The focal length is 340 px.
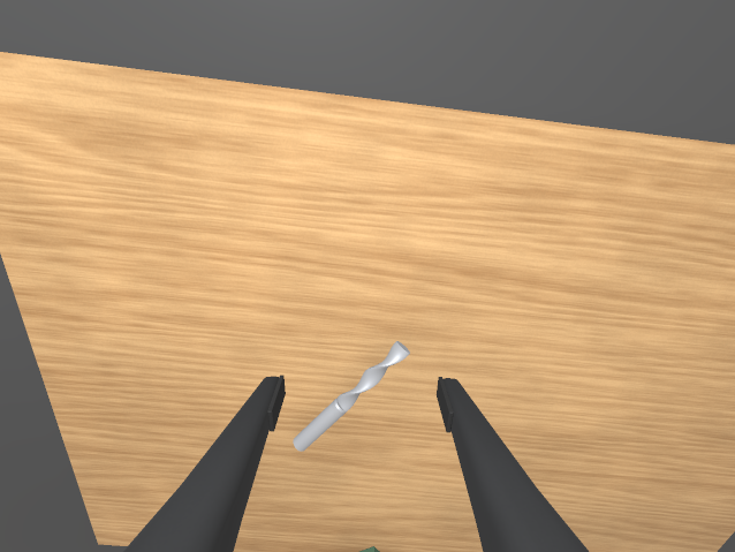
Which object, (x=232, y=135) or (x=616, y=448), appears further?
(x=616, y=448)

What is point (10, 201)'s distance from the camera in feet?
0.445

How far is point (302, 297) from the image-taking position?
152mm

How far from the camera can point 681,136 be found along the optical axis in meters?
0.126

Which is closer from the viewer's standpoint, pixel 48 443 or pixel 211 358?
pixel 211 358

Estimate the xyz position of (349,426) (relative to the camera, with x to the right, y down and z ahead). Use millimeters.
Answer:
(-10, 81, 183)

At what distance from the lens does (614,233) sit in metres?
0.140

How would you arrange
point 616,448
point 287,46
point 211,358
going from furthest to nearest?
point 616,448, point 211,358, point 287,46

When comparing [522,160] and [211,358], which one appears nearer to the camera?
[522,160]

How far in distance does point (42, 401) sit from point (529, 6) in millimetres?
277

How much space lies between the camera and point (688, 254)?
0.143 m

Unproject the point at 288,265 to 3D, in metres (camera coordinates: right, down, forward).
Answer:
(-0.034, -0.004, 0.146)

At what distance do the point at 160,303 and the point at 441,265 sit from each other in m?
0.126

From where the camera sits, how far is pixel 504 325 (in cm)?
15.8

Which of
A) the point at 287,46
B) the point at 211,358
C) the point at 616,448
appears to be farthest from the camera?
the point at 616,448

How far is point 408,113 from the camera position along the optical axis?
0.402 ft

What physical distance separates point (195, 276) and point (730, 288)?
9.20 inches

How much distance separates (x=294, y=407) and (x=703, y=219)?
200mm

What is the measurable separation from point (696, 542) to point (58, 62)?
0.417 metres

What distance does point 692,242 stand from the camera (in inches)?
5.56

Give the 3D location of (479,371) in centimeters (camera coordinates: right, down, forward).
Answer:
(5.5, 4.7, 16.8)

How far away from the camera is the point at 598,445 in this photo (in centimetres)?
18.8

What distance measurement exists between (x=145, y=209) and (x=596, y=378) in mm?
219
